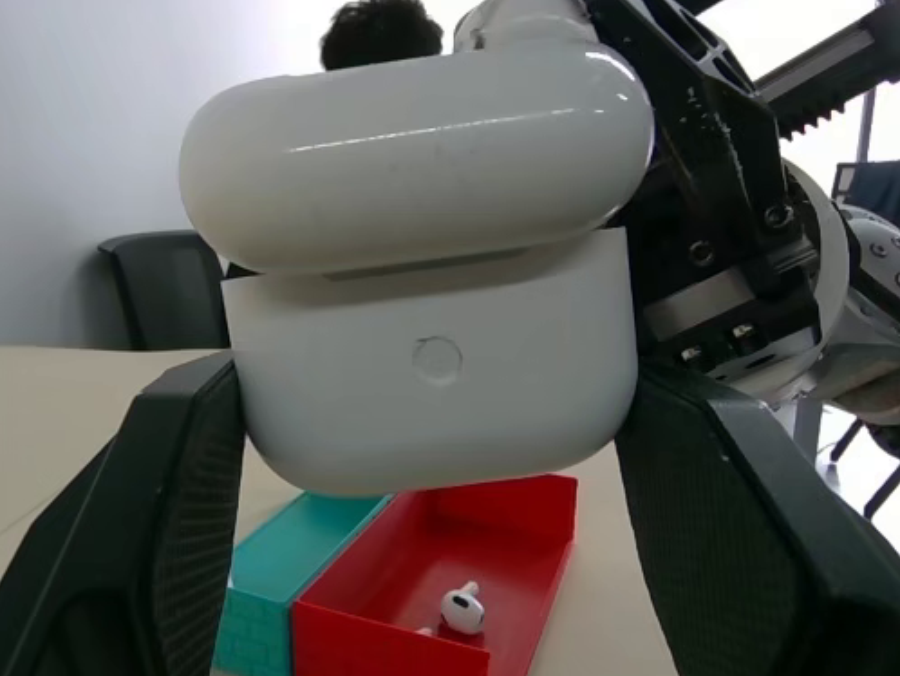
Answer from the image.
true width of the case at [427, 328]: 27 millimetres
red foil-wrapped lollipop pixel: Not in this picture
